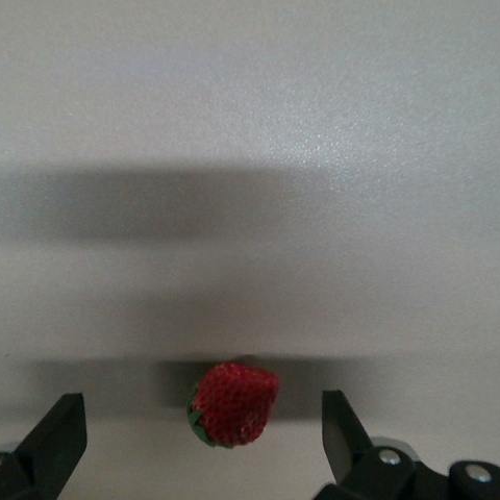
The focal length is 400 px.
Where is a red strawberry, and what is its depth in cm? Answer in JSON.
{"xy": [231, 403], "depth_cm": 14.8}
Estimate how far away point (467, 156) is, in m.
0.141
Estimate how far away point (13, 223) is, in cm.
15.4
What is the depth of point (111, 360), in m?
0.163
